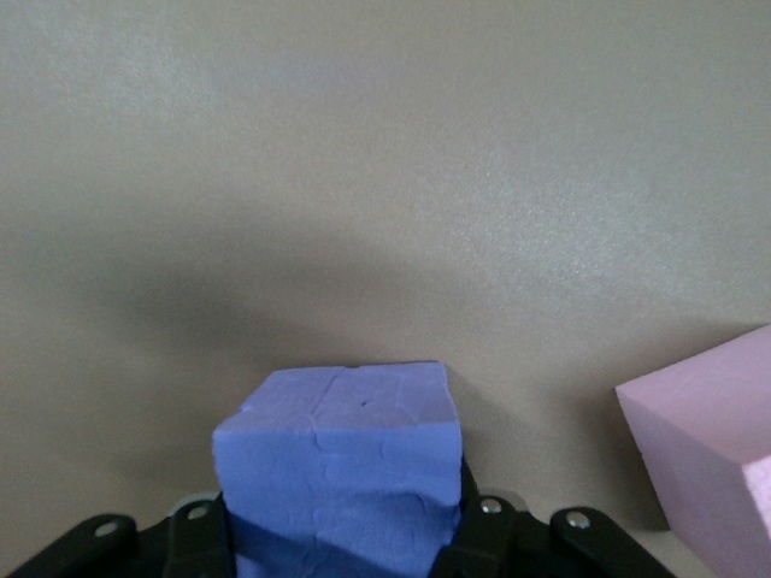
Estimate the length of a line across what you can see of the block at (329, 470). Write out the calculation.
Actual size ≈ 5.7 cm
Endpoints: (216, 470), (459, 470)
Size in pixels = 459 − 216 = 243 px
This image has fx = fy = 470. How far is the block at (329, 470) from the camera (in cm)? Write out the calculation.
Depth = focal length × actual size ÷ size in pixels = 470 × 5.7 ÷ 243 = 11.0 cm
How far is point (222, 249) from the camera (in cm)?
16.3
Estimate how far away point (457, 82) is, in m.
0.156
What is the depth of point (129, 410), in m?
0.168
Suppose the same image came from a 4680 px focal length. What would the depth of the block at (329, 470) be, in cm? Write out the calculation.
Depth = focal length × actual size ÷ size in pixels = 4680 × 5.7 ÷ 243 = 109.8 cm
